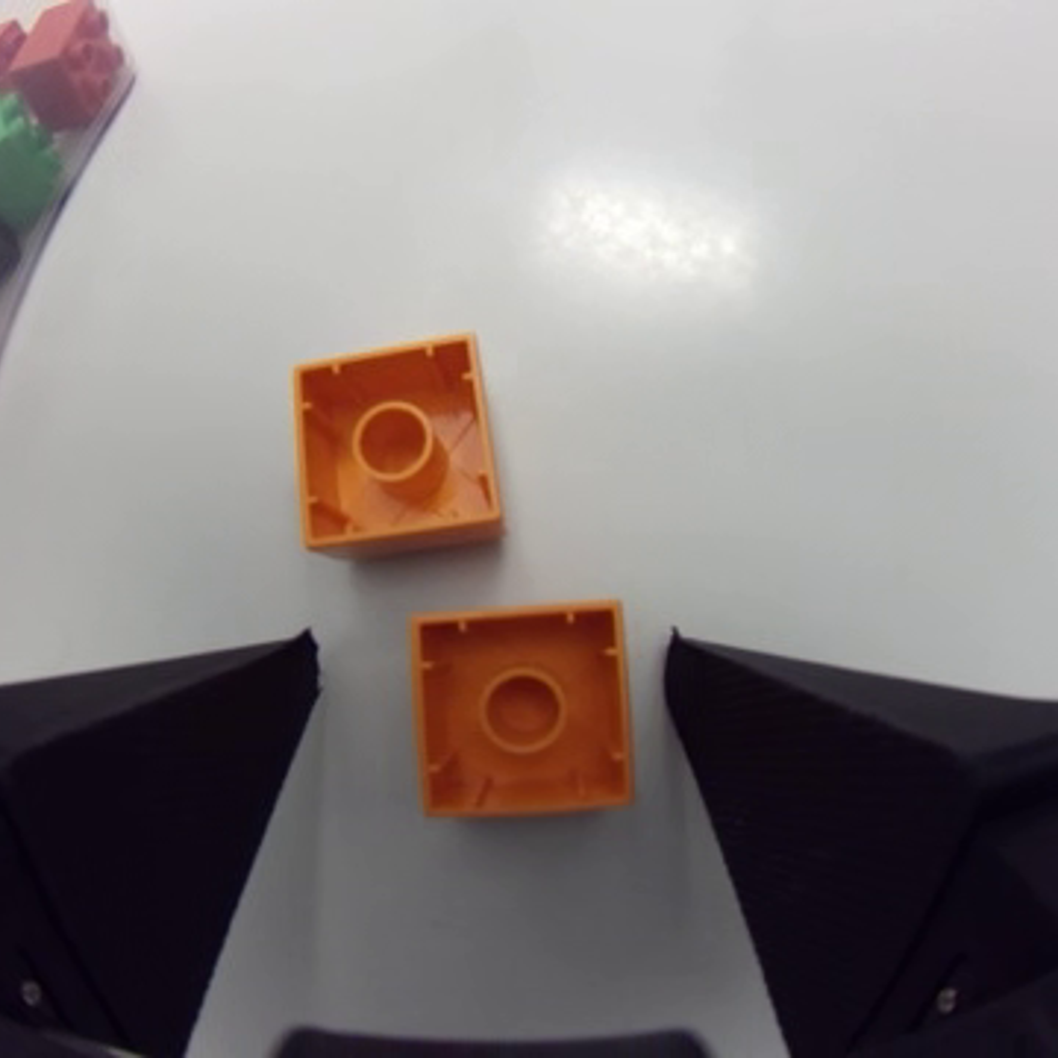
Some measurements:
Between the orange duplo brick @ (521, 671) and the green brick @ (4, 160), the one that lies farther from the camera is the green brick.
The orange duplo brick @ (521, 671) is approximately 0.032 meters in width.
